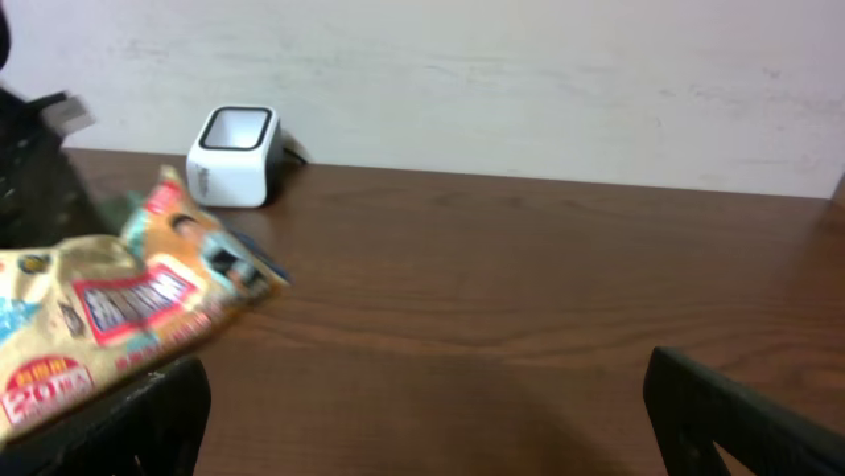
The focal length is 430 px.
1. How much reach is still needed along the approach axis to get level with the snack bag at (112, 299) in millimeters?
155 mm
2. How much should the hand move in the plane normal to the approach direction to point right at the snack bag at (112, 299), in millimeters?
195 mm to the left, 77 mm down
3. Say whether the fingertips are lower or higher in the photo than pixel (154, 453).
higher
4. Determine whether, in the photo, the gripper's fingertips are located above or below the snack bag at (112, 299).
below
